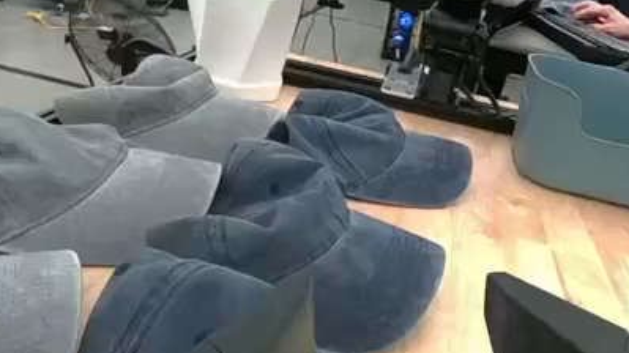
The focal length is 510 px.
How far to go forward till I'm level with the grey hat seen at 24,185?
Something like 22.1 cm.
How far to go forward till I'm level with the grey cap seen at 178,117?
Something like 38.5 cm.
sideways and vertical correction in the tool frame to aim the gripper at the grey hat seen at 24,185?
Move the gripper 22.4 cm left and 5.0 cm down.
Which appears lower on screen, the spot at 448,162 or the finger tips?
The finger tips are lower in the frame.
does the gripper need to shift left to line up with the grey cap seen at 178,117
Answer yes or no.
yes
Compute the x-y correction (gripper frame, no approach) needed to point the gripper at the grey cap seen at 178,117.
To center the grey cap seen at 178,117 on the tool axis, the gripper moves 17.1 cm left and 3.7 cm down.
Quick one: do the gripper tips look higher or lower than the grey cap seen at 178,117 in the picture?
In the picture, the gripper tips appear lower than the grey cap seen at 178,117.
